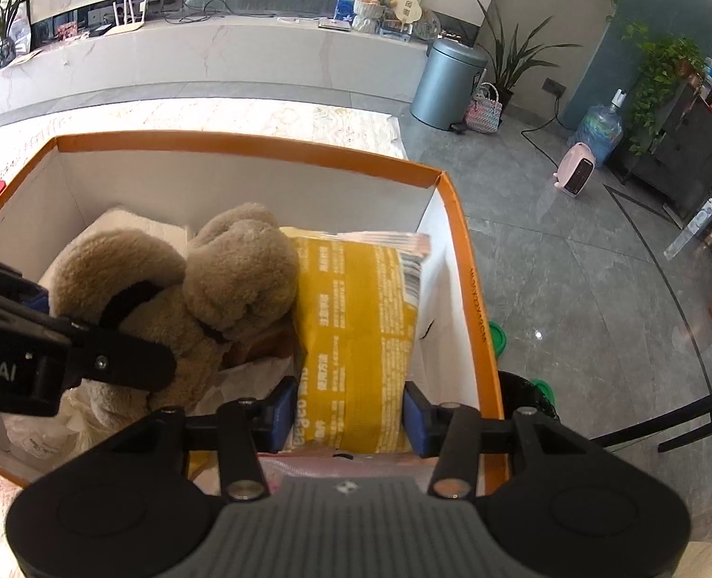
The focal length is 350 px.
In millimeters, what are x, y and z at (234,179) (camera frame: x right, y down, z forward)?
(-78, -71, 210)

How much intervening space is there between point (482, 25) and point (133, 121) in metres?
1.80

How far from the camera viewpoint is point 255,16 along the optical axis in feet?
4.09

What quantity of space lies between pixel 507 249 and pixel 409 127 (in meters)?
0.72

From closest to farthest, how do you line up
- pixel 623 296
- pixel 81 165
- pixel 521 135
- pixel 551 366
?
pixel 81 165
pixel 551 366
pixel 623 296
pixel 521 135

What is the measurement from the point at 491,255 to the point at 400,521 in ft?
3.47

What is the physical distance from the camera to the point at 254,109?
0.43m

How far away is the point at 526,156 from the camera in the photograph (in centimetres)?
153.5

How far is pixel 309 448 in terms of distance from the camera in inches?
4.65

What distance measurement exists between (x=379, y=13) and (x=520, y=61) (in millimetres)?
762

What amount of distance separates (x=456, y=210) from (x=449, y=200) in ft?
0.05

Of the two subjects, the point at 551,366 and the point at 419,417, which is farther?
the point at 551,366

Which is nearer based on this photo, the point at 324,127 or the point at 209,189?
the point at 209,189

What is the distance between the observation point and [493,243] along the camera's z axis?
1050 mm

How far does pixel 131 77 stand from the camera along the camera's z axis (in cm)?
120.7

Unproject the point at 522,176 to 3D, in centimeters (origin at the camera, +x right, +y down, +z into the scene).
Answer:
(73.6, -50.4, 138.2)

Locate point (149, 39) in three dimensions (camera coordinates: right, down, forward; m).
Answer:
(-0.928, -1.151, 1.084)

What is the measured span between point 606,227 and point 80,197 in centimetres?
180.9

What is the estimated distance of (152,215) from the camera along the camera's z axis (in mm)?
229

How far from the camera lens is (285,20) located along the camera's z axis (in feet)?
4.07

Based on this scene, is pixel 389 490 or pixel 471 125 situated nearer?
pixel 389 490

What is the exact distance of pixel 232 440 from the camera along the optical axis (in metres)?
0.07

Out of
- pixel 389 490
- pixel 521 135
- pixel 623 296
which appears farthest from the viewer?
pixel 521 135
